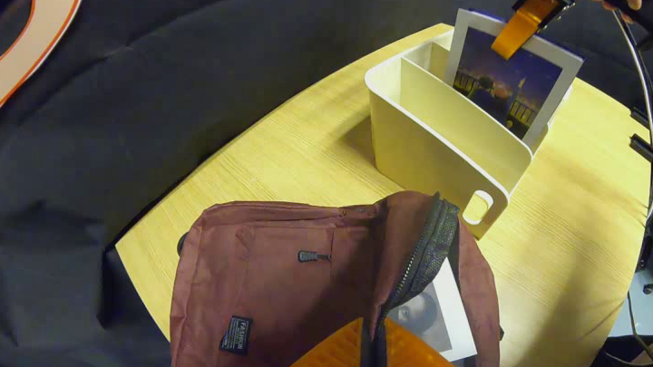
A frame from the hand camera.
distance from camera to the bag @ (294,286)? 11.7 inches
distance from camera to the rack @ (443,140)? 11.9 inches
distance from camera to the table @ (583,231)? 13.8 inches
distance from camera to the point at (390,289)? 5.6 inches
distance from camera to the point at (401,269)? 5.8 inches
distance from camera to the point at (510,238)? 14.6 inches
